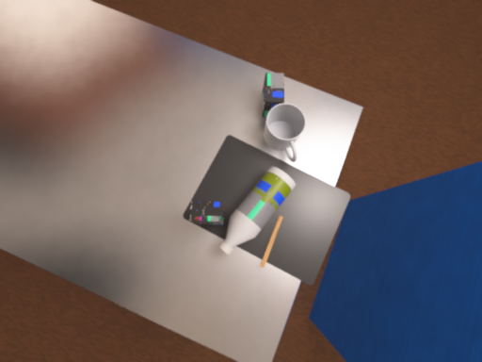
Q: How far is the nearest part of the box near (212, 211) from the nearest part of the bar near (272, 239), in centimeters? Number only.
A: 11.2
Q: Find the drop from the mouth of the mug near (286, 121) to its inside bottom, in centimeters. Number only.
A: 8.0
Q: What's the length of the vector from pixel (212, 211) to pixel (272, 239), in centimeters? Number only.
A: 19.2
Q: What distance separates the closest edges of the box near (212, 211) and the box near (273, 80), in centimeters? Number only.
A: 25.0
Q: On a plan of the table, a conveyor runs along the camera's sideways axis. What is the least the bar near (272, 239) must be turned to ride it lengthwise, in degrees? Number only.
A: 68
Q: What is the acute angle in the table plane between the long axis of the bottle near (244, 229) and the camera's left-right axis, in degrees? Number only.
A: 51
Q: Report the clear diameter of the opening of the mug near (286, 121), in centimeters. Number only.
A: 8.2
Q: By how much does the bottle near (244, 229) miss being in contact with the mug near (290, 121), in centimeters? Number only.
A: 3.9
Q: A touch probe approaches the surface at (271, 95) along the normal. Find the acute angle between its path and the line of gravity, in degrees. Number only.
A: 0
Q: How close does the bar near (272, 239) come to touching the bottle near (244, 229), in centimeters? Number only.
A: 2.2
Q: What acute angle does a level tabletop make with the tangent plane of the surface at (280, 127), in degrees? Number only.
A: 0
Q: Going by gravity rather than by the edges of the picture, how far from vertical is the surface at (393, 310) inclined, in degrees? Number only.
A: 0
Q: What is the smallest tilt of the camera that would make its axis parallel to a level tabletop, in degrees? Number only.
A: 78
